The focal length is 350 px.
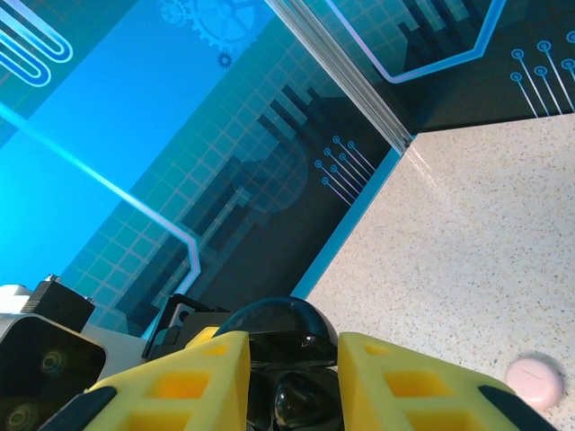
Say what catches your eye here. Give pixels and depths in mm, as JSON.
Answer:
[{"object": "case lid", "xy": [269, 321], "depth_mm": 99}, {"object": "earbud", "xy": [301, 401], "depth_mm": 89}]

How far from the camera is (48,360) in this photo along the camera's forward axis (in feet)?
0.409

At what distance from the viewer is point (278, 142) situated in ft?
2.501

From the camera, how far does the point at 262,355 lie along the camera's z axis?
9.6 centimetres

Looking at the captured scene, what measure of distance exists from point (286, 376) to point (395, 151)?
2.783ft

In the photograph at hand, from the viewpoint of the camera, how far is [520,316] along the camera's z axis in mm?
417

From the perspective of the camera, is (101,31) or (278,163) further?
(278,163)

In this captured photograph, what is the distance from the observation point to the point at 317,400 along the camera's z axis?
0.293 feet

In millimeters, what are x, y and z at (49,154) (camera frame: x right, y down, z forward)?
(-406, -109, 591)

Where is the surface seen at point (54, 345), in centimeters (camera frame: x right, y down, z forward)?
(-8.5, 4.6, 12.6)

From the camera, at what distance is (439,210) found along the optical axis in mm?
623

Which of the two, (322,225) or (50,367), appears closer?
(50,367)

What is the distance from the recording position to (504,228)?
505 mm

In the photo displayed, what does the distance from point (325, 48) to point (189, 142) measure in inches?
14.03

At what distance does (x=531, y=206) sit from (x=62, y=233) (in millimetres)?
754

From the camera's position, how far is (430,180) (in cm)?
69.0

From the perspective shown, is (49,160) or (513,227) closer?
(513,227)

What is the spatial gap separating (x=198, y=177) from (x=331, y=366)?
64.8 cm
